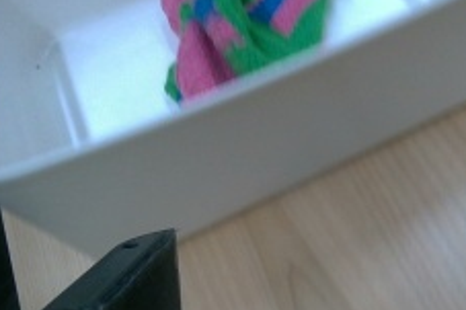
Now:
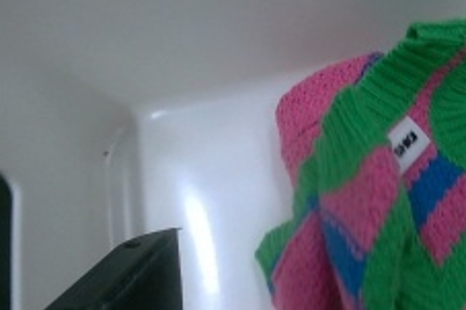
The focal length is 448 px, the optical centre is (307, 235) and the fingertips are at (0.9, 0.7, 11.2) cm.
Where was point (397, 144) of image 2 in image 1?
out of view
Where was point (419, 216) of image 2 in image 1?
[268, 16]
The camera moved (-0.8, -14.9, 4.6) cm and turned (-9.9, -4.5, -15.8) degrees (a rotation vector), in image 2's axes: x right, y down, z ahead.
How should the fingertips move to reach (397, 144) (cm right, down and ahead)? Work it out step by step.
Same point in image 1: out of view, so can't triangulate
Depth by eye ≈ 17.9 cm
Right of the camera = (x − centre x) × depth ÷ focal length = (397 − 307) × 17.9 ÷ 448 = 3.6 cm
Down from the camera = (y − centre y) × depth ÷ focal length = (144 − 235) × 17.9 ÷ 448 = -3.6 cm
Offset = (right, down, depth) − fingertips = (3.6, -3.6, 17.9) − (0.9, 0.7, 11.2) = (2.7, -4.3, 6.7) cm
Between the fingers? no
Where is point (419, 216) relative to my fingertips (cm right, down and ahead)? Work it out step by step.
Same point in image 1: (268, 16)
Lens distortion: small
Corrected for the turn = (268, 16) rotated by (9.9, 4.5, 15.8) degrees = (380, -87)
Shift in y = -87 − 216 = -303 px
Pixels from centre = -87 − 235 = -322 px
Depth = (focal length × move down − pixels from centre × move ahead) ÷ shift = (448 × (-14.9) − (-322) × 4.6) ÷ (-303) = (-6675.2 − (-1481.2)) ÷ (-303) = -5194 ÷ (-303) = 17.1 cm
Right of the camera = (x − centre x) × depth ÷ focal length = (419 − 307) × 17.1 ÷ 448 = 4.3 cm
Down from the camera = (y − centre y) × depth ÷ focal length = (216 − 235) × 17.1 ÷ 448 = -0.7 cm
Offset = (right, down, depth) − fingertips = (4.3, -0.7, 17.1) − (0.9, 0.7, 11.2) = (3.4, -1.4, 5.9) cm
Between the fingers? no
